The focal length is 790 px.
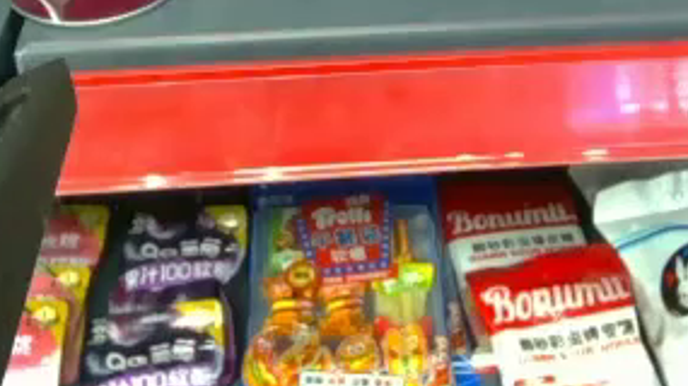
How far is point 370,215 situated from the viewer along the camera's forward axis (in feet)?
2.226

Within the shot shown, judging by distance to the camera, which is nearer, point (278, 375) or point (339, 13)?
point (339, 13)

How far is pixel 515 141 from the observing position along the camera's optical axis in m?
0.263

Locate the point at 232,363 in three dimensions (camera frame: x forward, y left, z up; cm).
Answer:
(62.1, 8.6, -13.1)

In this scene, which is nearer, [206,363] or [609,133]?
[609,133]

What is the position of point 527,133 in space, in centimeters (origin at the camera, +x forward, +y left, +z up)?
(26.2, -6.1, 2.0)

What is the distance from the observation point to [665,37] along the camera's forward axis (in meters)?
0.258

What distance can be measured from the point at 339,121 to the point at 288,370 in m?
0.374

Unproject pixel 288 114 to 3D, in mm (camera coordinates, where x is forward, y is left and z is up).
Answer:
(254, 18, 25)

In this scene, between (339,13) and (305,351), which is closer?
(339,13)

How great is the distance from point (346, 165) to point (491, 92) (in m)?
0.053

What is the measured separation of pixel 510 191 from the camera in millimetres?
723

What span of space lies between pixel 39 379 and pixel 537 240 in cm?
40.8

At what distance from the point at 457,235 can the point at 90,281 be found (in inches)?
12.39

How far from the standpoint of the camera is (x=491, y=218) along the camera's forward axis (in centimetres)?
70.1

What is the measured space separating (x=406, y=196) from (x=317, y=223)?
0.084m

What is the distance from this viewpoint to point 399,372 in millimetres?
595

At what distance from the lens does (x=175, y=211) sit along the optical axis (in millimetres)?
708

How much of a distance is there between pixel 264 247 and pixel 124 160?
408mm

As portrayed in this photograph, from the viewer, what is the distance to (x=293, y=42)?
0.825 feet

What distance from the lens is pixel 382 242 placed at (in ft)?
2.172
